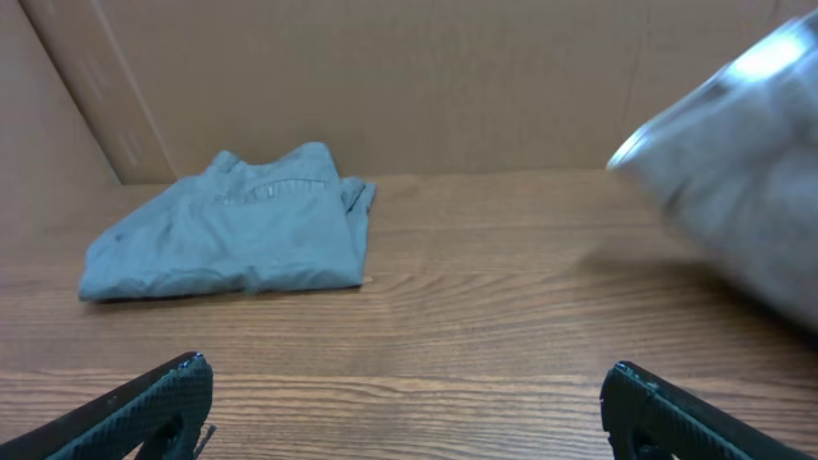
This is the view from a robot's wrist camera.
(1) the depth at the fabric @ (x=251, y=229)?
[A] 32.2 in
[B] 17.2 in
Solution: [B] 17.2 in
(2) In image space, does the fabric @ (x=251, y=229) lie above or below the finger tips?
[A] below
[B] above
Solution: [B] above
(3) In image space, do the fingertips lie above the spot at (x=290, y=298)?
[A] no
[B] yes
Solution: [A] no
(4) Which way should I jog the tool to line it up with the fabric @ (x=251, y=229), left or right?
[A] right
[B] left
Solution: [B] left
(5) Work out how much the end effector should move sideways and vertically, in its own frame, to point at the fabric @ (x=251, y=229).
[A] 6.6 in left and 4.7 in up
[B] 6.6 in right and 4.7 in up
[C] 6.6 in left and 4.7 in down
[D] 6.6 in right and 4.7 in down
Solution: [C] 6.6 in left and 4.7 in down
